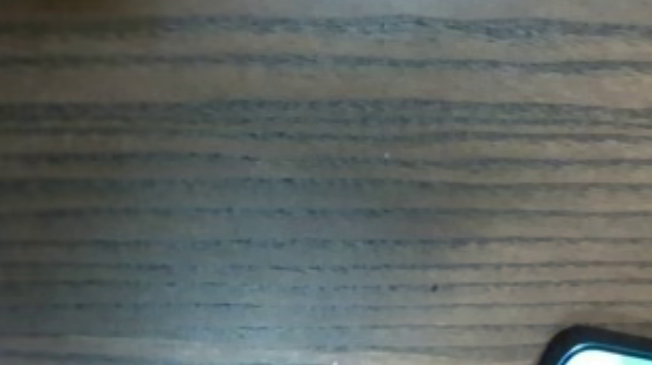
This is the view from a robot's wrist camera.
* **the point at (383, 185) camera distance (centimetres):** 16.0
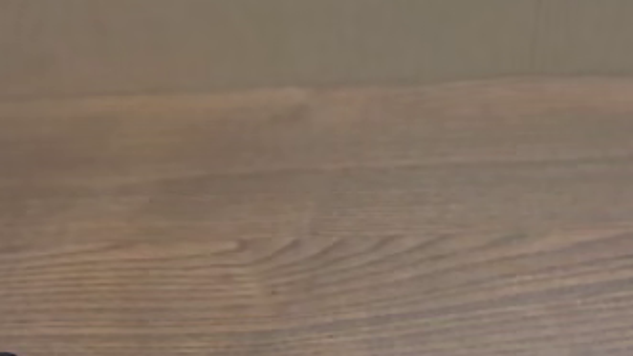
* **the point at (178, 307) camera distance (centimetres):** 36.1
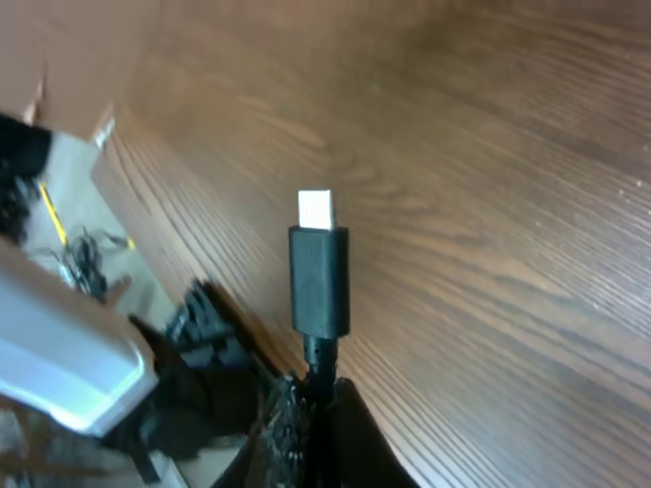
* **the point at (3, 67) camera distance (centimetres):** 61.9
